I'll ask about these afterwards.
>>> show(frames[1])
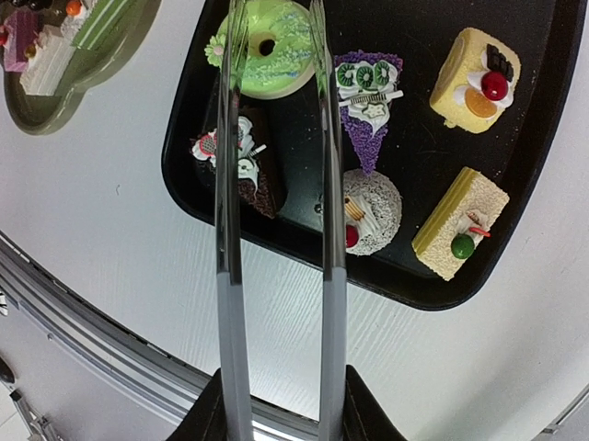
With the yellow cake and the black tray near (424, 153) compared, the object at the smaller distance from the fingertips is the yellow cake.
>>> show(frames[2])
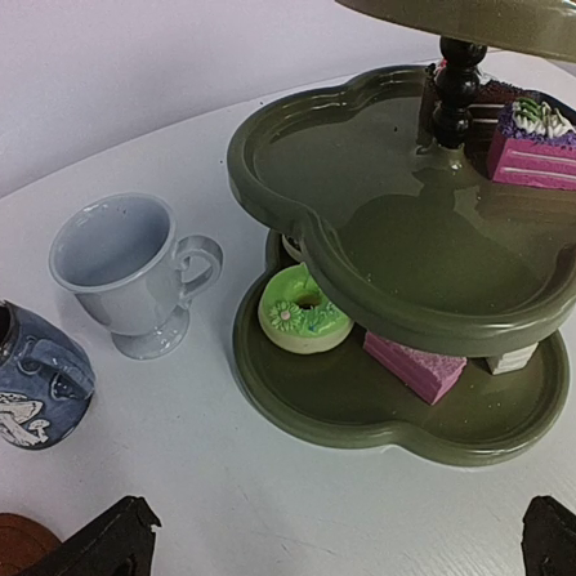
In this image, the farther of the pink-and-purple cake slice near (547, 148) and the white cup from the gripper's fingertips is the white cup.
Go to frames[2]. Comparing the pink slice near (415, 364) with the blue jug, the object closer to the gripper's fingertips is the pink slice.
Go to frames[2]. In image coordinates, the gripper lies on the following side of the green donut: right.
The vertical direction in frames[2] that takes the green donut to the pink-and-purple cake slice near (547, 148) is up.
